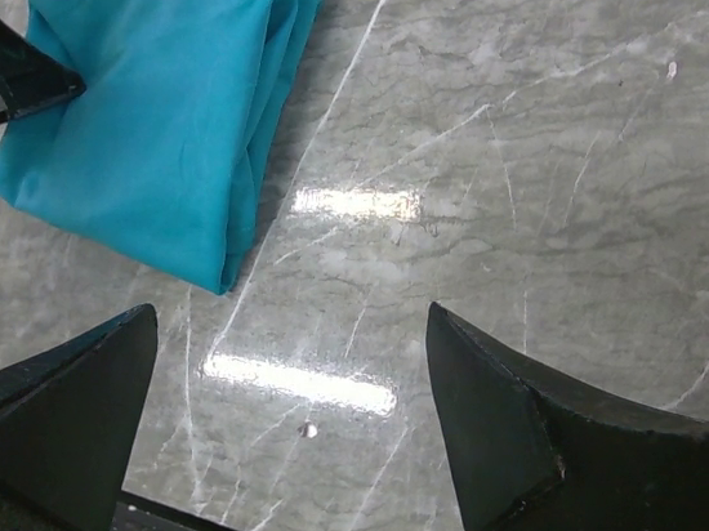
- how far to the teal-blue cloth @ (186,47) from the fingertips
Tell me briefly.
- The fingertips are 22.3 centimetres from the teal-blue cloth @ (186,47).
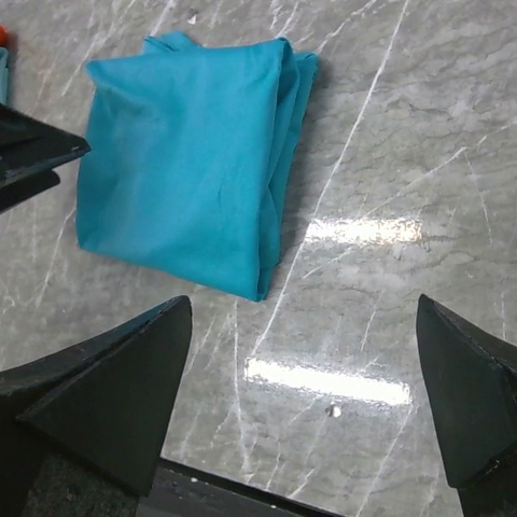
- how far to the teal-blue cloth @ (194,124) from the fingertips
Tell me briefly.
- The fingertips are 24.9 centimetres from the teal-blue cloth @ (194,124).
